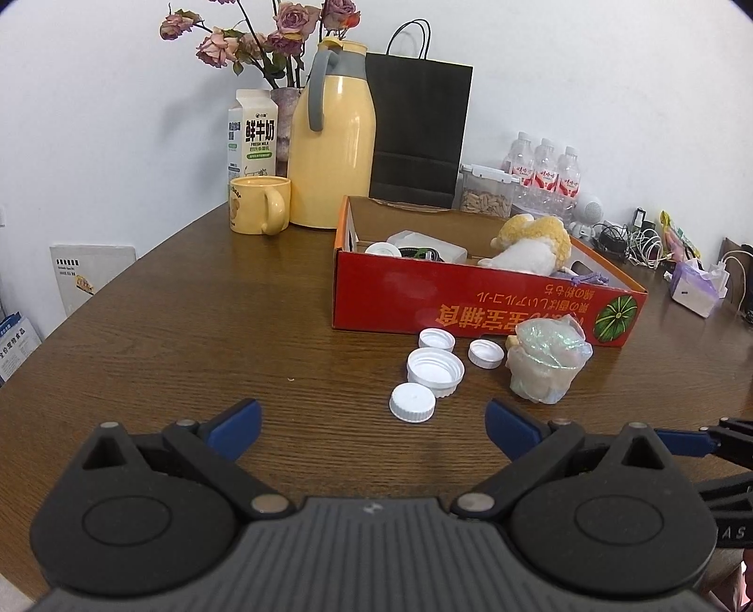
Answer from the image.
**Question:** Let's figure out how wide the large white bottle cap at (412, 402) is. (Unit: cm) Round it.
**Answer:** 3 cm

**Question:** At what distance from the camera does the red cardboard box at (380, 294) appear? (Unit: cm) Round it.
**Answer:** 28 cm

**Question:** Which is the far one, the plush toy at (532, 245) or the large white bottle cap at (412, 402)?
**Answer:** the plush toy

